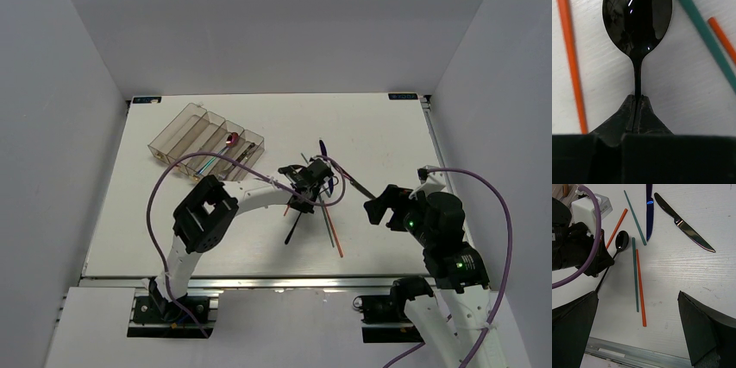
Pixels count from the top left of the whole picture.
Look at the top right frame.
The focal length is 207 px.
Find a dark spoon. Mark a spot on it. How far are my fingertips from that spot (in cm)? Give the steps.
Where the fingertips would meet: at (638, 100), depth ≈ 14.9 cm
Dark spoon: at (637, 13), depth ≈ 11.5 cm
Ahead = object depth - fingertip depth = 11.5 - 14.9 = -3.4 cm
Right of the fingertips ≈ 0.1 cm
Down from the fingertips ≈ -5.3 cm
Straight-line distance = √(ahead² + right² + down²) = √((-3.4)² + 0.1² + (-5.3)²) = 6.3 cm
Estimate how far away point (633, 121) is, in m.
0.096
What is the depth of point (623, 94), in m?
0.150
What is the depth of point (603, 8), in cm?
11.5
